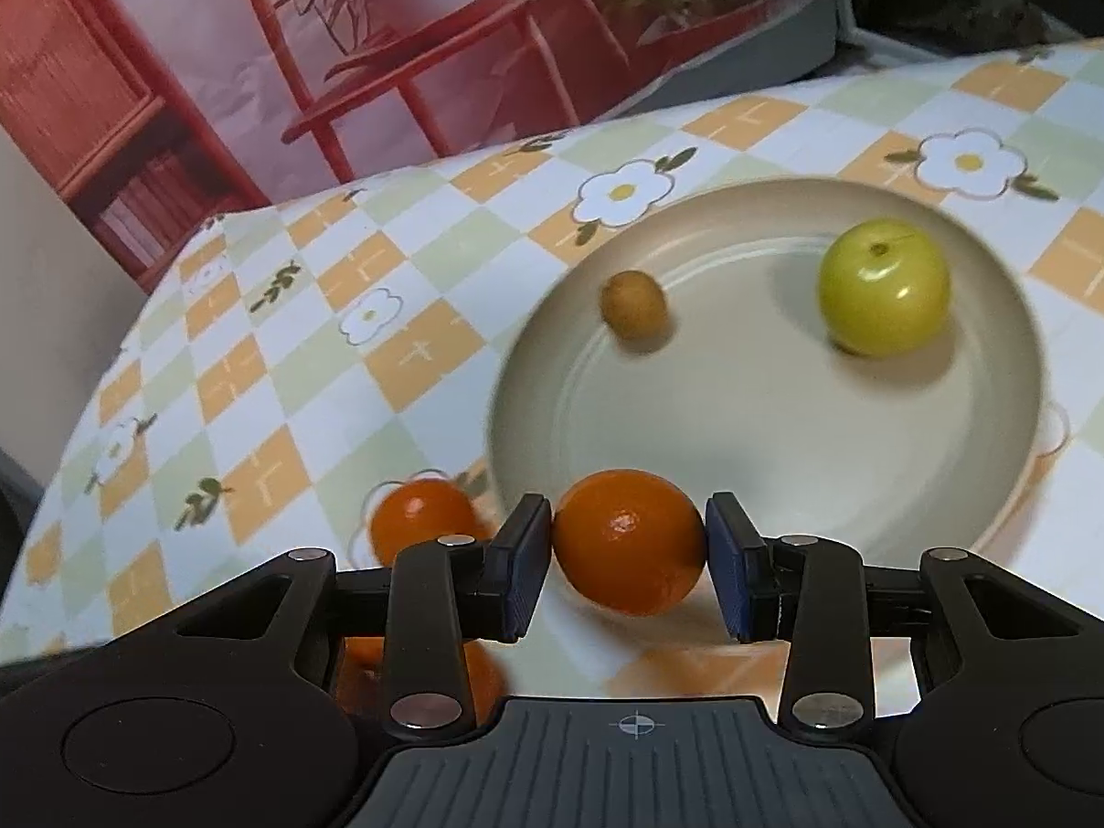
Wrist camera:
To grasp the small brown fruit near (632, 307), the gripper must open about 1.1 in.
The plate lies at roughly 9.2 in from the camera.
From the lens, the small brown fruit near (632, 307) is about 10.4 in away.
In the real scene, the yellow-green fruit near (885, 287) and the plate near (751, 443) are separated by 2.8 in, point to point.
